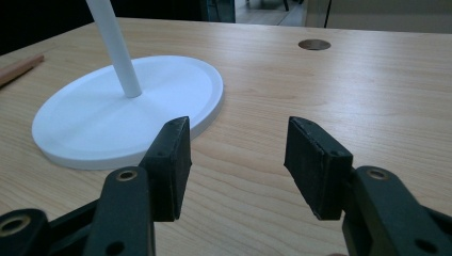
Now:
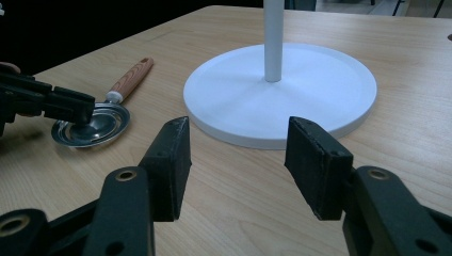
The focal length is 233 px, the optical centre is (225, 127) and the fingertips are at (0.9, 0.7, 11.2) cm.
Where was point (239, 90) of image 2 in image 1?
[97, 109]
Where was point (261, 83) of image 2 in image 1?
[121, 100]
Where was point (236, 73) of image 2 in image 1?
[101, 90]
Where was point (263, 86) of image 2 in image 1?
[123, 103]
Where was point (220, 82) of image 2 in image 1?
[80, 103]
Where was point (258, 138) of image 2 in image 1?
[100, 158]
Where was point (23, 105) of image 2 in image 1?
out of view
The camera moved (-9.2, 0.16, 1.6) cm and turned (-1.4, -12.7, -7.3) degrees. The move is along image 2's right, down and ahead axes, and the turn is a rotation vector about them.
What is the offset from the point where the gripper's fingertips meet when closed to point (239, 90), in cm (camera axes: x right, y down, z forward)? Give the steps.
In image 1: (97, 109)
Lens distortion: small
Corrected for the turn = (97, 109) rotated by (1.4, 12.7, 7.3) degrees = (161, 93)
Parallax in x = 161 - 239 = -78 px
Pixels from centre = 161 - 225 = -64 px
Depth = (focal length * move right - pixels from centre * move ahead) / parallax = (233 * (-9.2) - (-64) * 1.6) / (-78) = (-2143.6 - (-102.4)) / (-78) = -2041.2 / (-78) = 26.2 cm
Right of the camera = (x - centre x) * depth / focal length = (239 - 225) * 26.2 / 233 = 1.6 cm
Down from the camera = (y - centre y) * depth / focal length = (90 - 127) * 26.2 / 233 = -4.2 cm
Offset = (right, down, depth) - fingertips = (1.6, -4.2, 26.2) - (0.9, 0.7, 11.2) = (0.7, -4.9, 15.0) cm
Would closing now pinch that exact spot? no
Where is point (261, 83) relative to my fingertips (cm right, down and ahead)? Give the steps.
In image 1: (121, 100)
Lens distortion: small
Corrected for the turn = (121, 100) rotated by (1.4, 12.7, 7.3) degrees = (182, 87)
Parallax in x = 182 - 261 = -79 px
Pixels from centre = 182 - 225 = -43 px
Depth = (focal length * move right - pixels from centre * move ahead) / parallax = (233 * (-9.2) - (-43) * 1.6) / (-79) = (-2143.6 - (-68.8)) / (-79) = -2074.8 / (-79) = 26.3 cm
Right of the camera = (x - centre x) * depth / focal length = (261 - 225) * 26.3 / 233 = 4.1 cm
Down from the camera = (y - centre y) * depth / focal length = (83 - 127) * 26.3 / 233 = -5.0 cm
Offset = (right, down, depth) - fingertips = (4.1, -5.0, 26.3) - (0.9, 0.7, 11.2) = (3.2, -5.7, 15.1) cm
Would closing now pinch that exact spot? no
